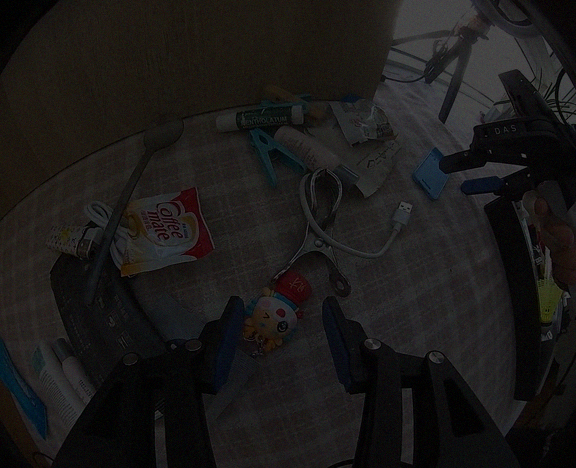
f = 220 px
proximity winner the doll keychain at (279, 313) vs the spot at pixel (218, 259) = doll keychain at (279, 313)
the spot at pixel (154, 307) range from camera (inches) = 6
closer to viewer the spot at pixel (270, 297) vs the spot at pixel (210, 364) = spot at pixel (210, 364)
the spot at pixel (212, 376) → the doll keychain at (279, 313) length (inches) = 3
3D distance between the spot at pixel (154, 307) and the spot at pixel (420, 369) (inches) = 7
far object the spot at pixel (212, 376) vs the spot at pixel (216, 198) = spot at pixel (216, 198)
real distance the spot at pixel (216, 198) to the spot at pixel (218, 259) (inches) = 2
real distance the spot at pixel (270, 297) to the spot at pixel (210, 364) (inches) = 3
